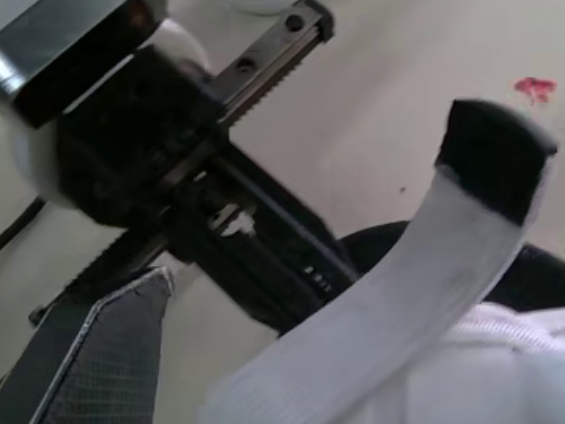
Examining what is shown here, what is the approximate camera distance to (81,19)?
4.49 inches

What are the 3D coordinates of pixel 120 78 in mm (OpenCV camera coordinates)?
(-39, -32, 153)

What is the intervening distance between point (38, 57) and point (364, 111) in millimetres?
125

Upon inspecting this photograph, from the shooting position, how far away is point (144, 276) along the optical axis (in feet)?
0.316

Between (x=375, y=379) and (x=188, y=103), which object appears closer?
(x=375, y=379)

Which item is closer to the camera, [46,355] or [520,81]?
[46,355]

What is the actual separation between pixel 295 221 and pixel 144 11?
6.1 cm

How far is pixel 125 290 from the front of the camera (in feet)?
0.289

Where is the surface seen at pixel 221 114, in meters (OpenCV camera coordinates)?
(-0.015, -0.024, 0.157)

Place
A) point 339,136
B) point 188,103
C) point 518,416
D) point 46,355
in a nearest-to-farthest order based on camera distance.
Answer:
point 46,355
point 518,416
point 188,103
point 339,136

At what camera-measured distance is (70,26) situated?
0.373ft

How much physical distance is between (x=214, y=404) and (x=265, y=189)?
5.8 centimetres

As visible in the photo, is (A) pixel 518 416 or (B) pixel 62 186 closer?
(A) pixel 518 416

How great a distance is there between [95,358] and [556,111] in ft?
0.507

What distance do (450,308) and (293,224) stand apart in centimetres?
5.2

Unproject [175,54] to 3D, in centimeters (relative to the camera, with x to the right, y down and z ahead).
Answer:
(-2.7, -4.0, 16.0)

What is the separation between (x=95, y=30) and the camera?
11.8 centimetres

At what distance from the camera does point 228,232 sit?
0.168 m

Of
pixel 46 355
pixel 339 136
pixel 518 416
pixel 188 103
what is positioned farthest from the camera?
pixel 339 136

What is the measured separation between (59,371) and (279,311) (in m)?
0.088

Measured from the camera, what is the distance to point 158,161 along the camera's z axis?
0.508 feet

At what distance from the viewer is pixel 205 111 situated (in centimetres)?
15.4

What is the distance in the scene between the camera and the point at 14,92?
11.4 cm
